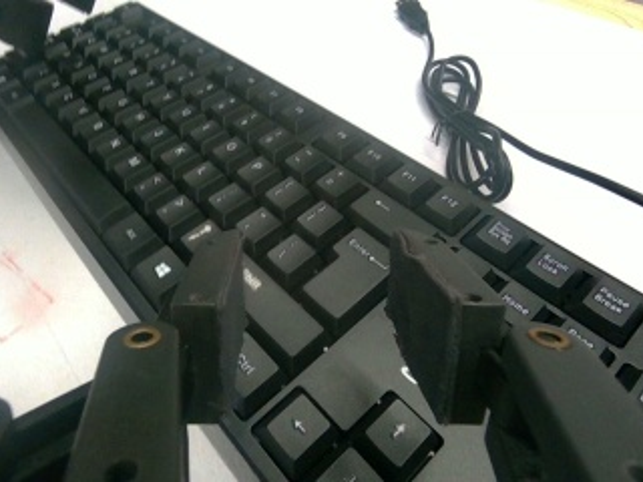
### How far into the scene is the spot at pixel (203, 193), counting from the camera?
The camera is separated from the spot at pixel (203, 193) by 0.177 metres.

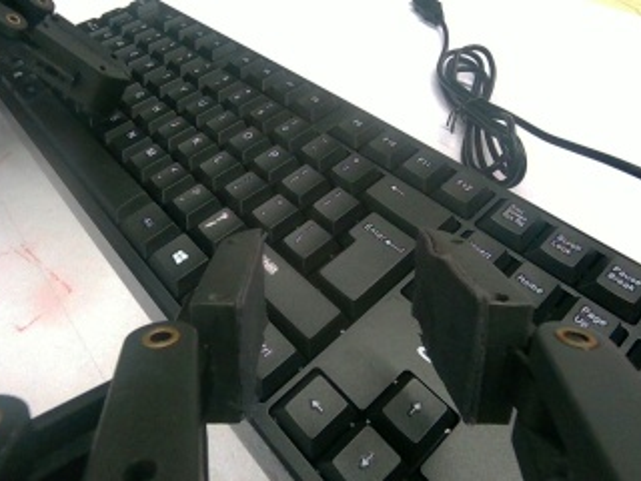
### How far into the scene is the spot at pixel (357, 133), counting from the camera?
The camera is separated from the spot at pixel (357, 133) by 0.192 metres.

